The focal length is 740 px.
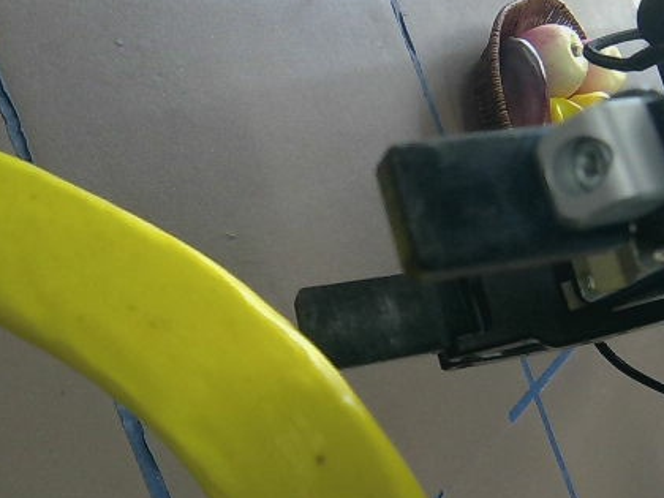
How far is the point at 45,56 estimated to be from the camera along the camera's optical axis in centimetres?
36.7

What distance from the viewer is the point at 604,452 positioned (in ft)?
2.448

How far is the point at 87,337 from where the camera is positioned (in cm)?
13.2

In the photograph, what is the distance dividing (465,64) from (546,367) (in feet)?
0.988

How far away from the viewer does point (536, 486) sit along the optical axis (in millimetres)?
632

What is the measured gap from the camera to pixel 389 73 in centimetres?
60.9

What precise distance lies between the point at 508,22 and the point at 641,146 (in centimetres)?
65.6

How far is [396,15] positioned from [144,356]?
563 mm

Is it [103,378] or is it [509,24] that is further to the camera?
[509,24]

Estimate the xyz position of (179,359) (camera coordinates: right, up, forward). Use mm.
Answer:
(-28, -20, 132)

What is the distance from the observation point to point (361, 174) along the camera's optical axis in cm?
54.8

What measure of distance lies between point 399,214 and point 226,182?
0.328 metres

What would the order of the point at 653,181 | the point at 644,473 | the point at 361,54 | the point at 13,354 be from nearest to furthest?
the point at 653,181 < the point at 13,354 < the point at 361,54 < the point at 644,473

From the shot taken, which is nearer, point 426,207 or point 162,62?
point 426,207

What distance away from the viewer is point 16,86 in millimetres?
352

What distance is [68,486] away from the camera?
1.068 ft

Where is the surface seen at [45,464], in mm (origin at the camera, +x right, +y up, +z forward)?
(-126, -94, 320)

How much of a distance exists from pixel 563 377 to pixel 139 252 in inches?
25.40

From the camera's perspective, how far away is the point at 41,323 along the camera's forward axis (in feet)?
0.431

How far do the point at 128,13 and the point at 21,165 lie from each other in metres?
0.308

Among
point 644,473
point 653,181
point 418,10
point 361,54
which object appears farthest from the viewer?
point 644,473

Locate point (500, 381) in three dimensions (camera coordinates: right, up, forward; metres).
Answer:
(0.142, -0.112, 0.626)
